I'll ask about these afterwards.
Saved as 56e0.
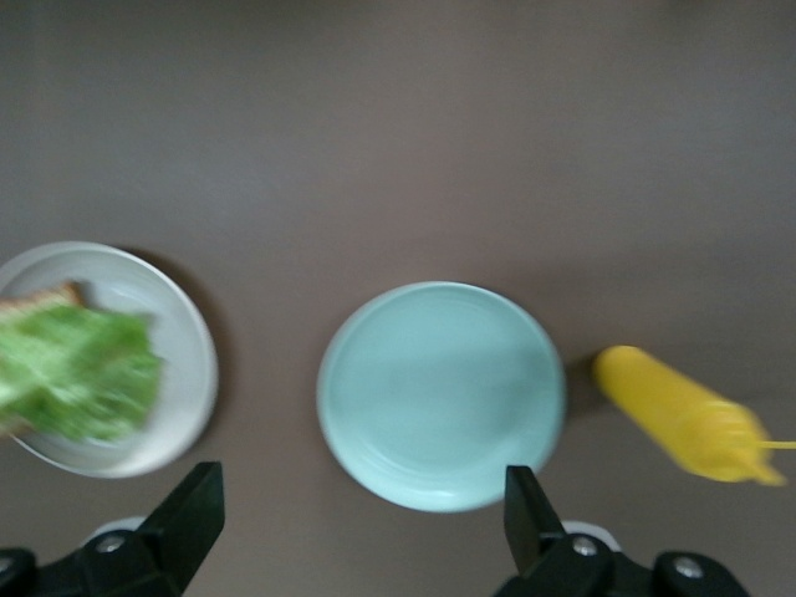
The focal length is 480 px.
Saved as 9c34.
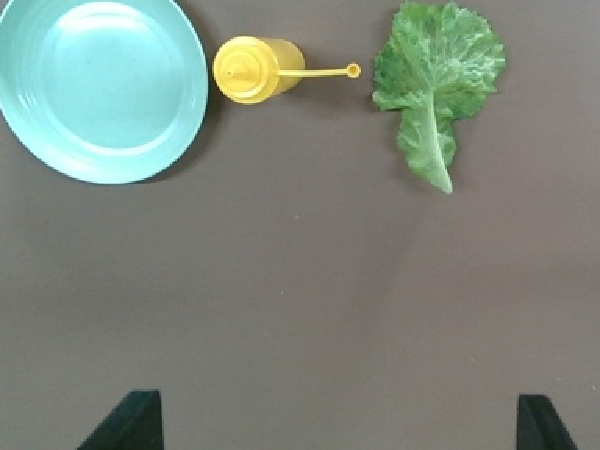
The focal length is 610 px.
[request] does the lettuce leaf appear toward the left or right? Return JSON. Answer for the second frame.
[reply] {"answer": "right"}
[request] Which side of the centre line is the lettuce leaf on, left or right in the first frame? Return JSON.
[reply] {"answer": "left"}
